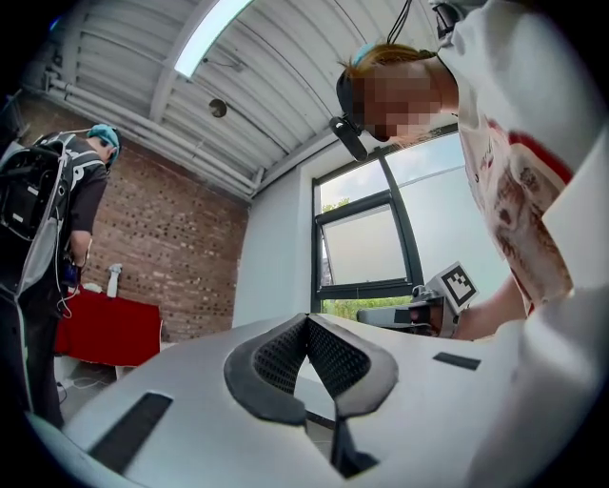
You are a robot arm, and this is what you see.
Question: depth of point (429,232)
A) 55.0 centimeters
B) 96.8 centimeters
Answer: B

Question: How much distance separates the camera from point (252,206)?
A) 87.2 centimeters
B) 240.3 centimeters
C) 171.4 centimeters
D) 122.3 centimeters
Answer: B

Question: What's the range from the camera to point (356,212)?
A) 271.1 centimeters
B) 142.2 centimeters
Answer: B

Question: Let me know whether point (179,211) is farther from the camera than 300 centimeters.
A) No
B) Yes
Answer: A

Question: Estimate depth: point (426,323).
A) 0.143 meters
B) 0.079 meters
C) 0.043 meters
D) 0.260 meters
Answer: A

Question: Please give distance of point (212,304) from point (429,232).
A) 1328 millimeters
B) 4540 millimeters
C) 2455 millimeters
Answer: C

